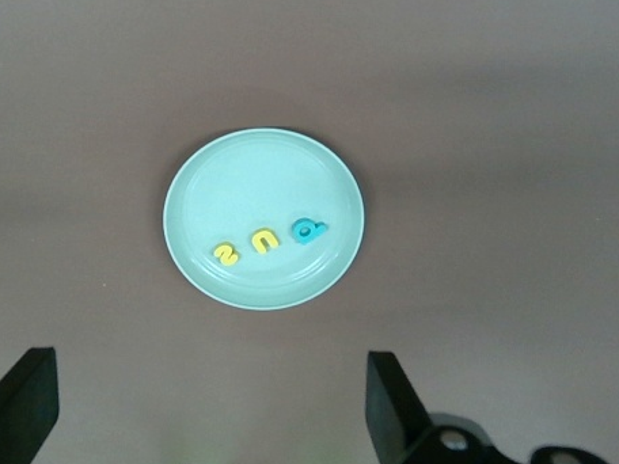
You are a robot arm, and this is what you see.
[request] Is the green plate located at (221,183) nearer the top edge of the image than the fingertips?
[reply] Yes.
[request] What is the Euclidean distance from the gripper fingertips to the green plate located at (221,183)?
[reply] 367 mm.
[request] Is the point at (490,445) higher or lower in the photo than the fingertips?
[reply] Lower.
